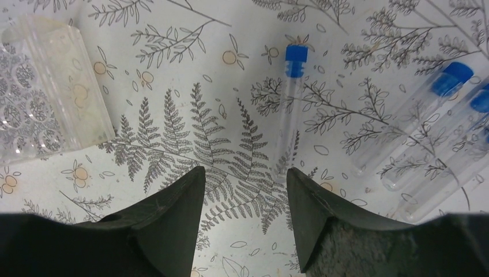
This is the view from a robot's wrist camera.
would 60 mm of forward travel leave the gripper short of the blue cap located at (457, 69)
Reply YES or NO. NO.
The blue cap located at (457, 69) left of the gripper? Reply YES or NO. NO.
